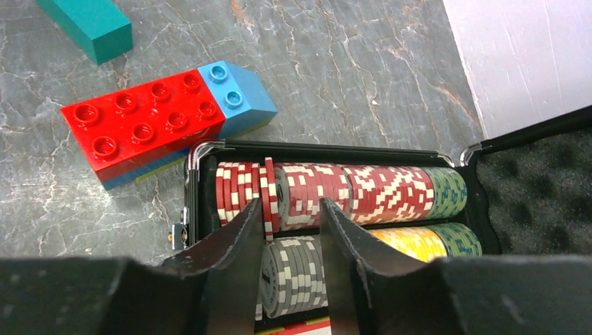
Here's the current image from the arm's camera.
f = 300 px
gripper pushed 10 centimetres where it points... still short of the case at pixel [525, 170]? Return a boolean.

false

Compute the lateral displacement of the teal brick at pixel [91, 20] from the center of the fingertips. Measure in cm.

left: 11.0 centimetres

How much do the fingers need to go left or right to get in line with the case at pixel [525, 170]? Measure in cm.

right: 16.6 centimetres

how much further does the gripper need to advance to be level with the teal brick at pixel [91, 20]
Measure in cm.

8.5 centimetres

